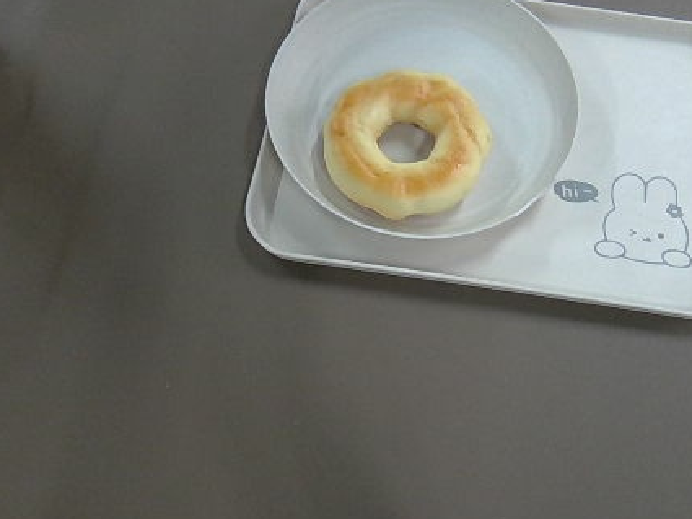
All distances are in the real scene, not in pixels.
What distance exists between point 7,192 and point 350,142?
221mm

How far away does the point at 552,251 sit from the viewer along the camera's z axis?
0.46m

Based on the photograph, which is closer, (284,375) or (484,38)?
(284,375)

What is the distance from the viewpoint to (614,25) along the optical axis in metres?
0.53

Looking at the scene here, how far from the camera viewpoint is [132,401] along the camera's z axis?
438mm

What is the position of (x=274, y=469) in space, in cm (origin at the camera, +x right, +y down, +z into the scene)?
(-3.9, 11.5, 41.8)

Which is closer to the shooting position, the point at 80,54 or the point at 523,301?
the point at 523,301

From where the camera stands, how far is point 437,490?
40.8 centimetres

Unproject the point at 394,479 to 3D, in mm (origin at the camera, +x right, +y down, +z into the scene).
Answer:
(27, 120, 412)

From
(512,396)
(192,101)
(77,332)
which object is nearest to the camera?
(512,396)

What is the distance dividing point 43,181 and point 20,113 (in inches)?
2.25

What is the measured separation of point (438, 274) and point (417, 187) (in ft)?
0.17

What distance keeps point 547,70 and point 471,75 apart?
51mm

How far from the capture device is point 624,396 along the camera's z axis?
424 mm

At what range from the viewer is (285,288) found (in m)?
0.46

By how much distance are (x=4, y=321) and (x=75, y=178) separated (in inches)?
3.95

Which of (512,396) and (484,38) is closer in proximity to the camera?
(512,396)

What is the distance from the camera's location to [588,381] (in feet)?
1.41

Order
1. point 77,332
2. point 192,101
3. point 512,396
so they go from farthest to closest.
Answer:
point 192,101
point 77,332
point 512,396

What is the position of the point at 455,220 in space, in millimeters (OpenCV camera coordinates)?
(68, -24, 469)

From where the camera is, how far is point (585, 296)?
0.44 m

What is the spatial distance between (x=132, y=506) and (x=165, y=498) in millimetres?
17

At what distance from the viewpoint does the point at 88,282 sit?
46.9 cm
